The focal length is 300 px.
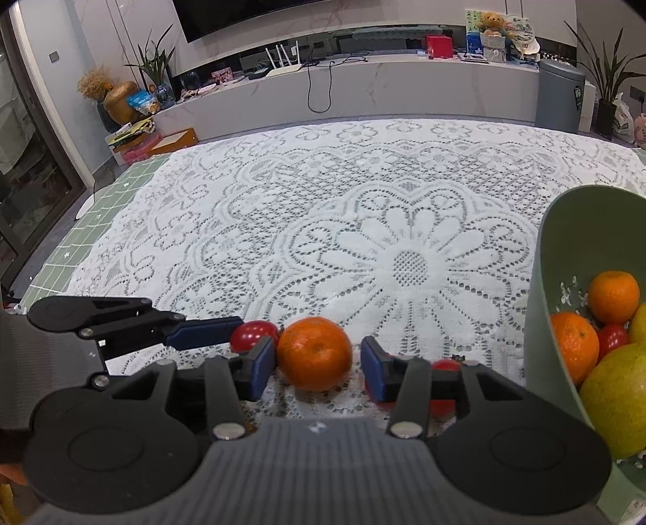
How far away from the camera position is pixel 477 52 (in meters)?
1.186

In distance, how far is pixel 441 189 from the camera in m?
0.287

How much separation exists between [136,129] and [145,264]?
6.437 ft

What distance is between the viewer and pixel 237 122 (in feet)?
5.503

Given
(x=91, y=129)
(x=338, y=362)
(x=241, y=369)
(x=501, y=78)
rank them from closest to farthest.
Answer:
(x=241, y=369) → (x=338, y=362) → (x=501, y=78) → (x=91, y=129)

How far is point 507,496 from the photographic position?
0.106 feet

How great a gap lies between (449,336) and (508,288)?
6.4 centimetres

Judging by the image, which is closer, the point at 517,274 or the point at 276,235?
the point at 517,274

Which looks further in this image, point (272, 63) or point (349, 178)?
point (272, 63)

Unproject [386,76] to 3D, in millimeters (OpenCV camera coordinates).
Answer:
(348, -1000, 1291)

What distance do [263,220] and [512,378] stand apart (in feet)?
0.880

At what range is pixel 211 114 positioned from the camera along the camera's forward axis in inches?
65.52

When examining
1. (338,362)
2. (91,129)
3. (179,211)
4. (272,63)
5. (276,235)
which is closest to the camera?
(338,362)

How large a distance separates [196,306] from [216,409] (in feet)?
0.672

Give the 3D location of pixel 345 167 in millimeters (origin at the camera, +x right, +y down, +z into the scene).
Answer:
(32, -126, 351)

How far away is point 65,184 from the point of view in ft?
6.349

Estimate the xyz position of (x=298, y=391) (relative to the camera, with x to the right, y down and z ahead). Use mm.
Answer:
(-13, 76, 182)

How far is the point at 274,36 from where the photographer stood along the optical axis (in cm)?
141.7

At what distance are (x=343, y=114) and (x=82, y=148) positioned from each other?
225.5cm

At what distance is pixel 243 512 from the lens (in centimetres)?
3.3

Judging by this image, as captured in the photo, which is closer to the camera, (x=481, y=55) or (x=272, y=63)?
(x=481, y=55)

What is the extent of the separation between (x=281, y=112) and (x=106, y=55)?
1.726m

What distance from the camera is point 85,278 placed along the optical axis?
331 mm
